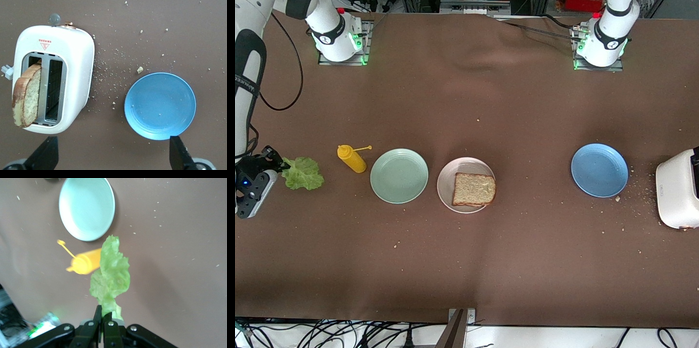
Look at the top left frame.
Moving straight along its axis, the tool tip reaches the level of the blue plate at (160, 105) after 371 mm.
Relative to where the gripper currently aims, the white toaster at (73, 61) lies 92 mm to the left and 57 mm up.
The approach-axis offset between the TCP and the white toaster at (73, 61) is 206 mm.
